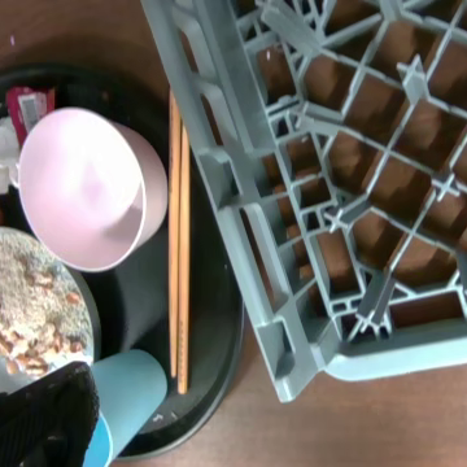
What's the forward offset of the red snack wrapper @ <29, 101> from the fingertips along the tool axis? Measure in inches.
The remaining forward travel before the fingers are even with the red snack wrapper @ <29, 101> is 11.4 inches.
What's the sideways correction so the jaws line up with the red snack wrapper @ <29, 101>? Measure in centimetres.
The TCP must translate sideways to align with the red snack wrapper @ <29, 101>, by 22.3 centimetres left.
